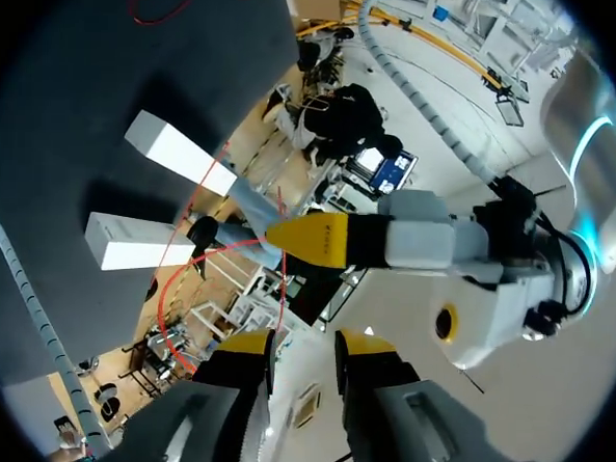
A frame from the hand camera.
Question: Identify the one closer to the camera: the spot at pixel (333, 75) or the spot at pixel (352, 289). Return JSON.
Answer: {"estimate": "spot at pixel (333, 75)"}

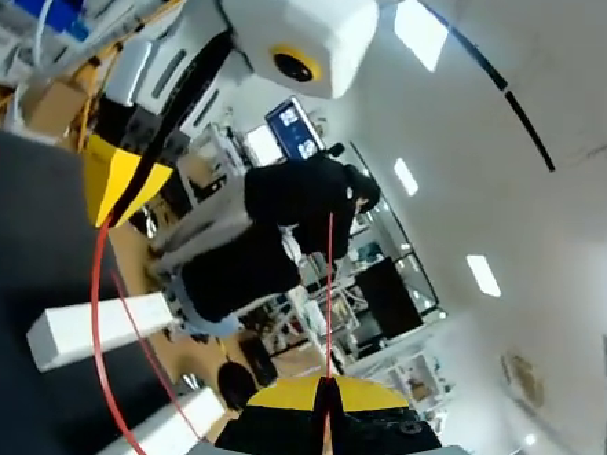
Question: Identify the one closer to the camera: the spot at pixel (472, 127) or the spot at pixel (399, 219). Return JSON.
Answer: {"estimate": "spot at pixel (472, 127)"}

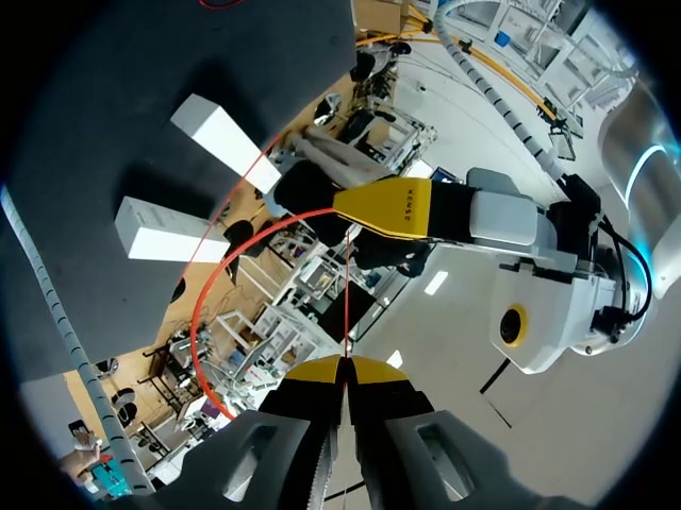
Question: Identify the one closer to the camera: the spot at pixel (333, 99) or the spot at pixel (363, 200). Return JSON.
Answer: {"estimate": "spot at pixel (363, 200)"}

